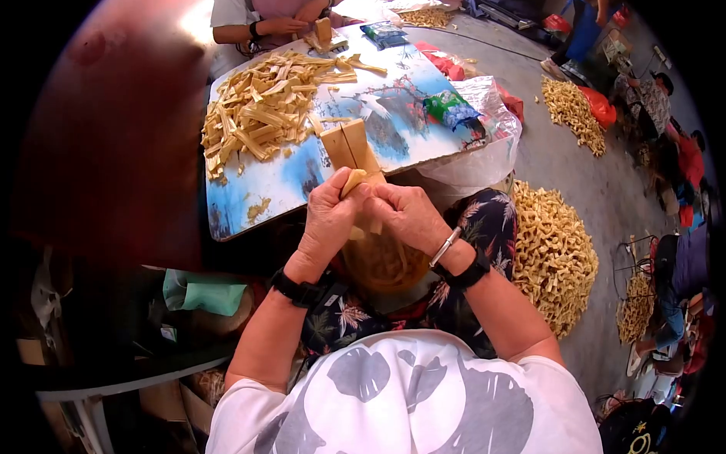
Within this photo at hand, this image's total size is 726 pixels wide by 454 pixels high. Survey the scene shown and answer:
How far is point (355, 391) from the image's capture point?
0.199m

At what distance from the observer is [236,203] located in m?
0.416

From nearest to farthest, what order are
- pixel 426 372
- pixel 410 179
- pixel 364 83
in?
1. pixel 426 372
2. pixel 364 83
3. pixel 410 179

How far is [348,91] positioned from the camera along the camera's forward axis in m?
0.462

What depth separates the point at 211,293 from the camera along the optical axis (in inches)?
22.71

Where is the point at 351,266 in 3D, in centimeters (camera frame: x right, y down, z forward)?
(-3.1, 10.5, 62.8)

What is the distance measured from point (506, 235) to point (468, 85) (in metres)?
0.455

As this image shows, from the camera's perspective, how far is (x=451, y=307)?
1.341ft

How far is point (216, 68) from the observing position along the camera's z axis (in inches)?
45.96

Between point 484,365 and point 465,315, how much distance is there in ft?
0.575

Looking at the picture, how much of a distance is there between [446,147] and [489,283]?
0.871 feet

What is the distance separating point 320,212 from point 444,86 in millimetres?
428

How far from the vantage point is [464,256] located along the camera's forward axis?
267 mm

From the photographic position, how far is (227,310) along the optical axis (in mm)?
643

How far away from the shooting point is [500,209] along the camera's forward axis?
38.8cm

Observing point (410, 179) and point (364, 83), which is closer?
point (364, 83)

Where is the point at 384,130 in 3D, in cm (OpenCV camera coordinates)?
(4.1, -18.5, 42.9)

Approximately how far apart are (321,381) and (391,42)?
0.750m

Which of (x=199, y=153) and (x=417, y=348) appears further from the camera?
(x=199, y=153)

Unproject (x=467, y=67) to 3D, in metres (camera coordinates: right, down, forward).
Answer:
(0.504, -0.796, 0.880)

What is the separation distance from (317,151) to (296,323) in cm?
30.2

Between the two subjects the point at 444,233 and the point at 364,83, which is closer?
the point at 444,233

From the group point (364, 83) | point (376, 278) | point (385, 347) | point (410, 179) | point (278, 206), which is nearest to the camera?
point (385, 347)
